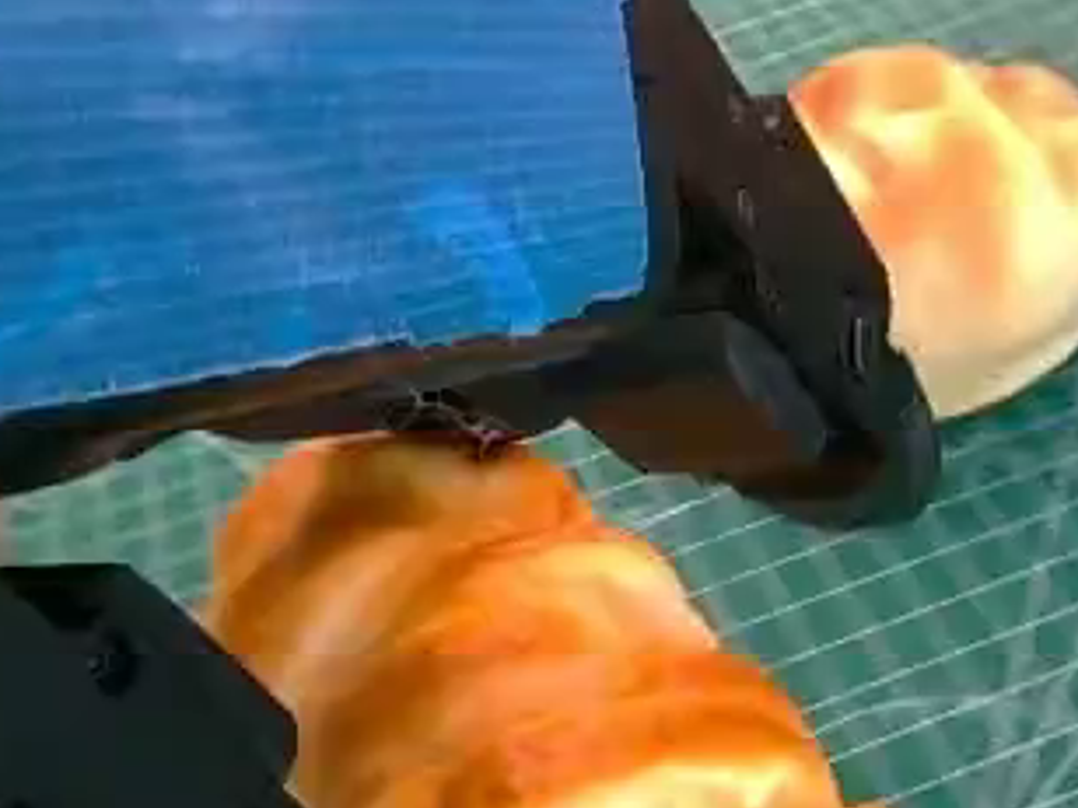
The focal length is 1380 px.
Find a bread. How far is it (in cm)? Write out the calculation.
Position in the image: (992, 183)
Endpoints: (926, 47), (1061, 362)
Size in the image = √((1061 - 926)² + (362 - 47)²) = 343 px
True size ≈ 6.0 cm
Depth = focal length × true size / size in the image = 1380 × 6.0 / 343 = 24.1 cm
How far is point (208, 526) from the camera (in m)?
0.25
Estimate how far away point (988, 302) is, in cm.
22.2
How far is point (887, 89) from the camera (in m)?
0.23
